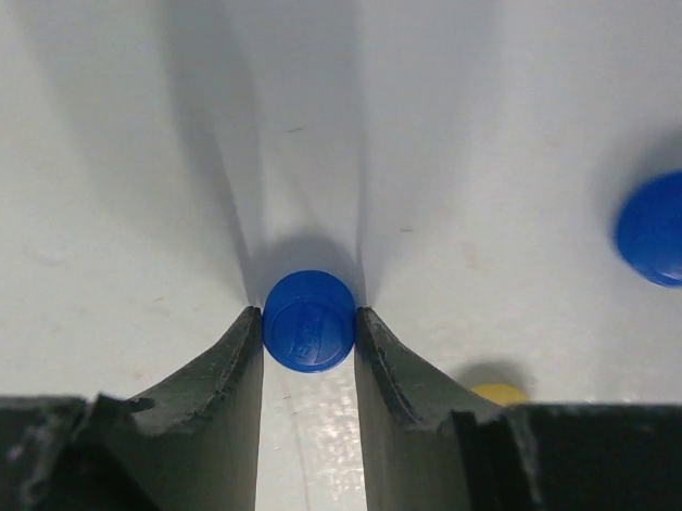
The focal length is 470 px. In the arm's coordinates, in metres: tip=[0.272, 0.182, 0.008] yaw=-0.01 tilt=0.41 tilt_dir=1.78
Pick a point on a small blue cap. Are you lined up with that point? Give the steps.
Small blue cap: pixel (310, 309)
Spot straight below the gripper: (309, 317)
Offset right in the image ≈ 0.001 m
Offset up in the image ≈ 0.008 m
Image right, in the arm's axes = (cos(yaw), sin(yaw)) = (cos(-0.01), sin(-0.01)) = (1.000, -0.010)
Image up, in the arm's axes = (-sin(yaw), cos(yaw)) = (0.010, 1.000)
Move = offset right × image right + offset up × image up = 0.001 × (1.000, -0.010) + 0.008 × (0.010, 1.000) = (0.001, 0.008) m
Target = tip + move = (0.272, 0.182) + (0.001, 0.008) = (0.273, 0.190) m
Length of the move = √(0.001² + 0.008²) = 0.008 m
Lined up (within 0.02 m)? 0.008 < 0.02, so yes
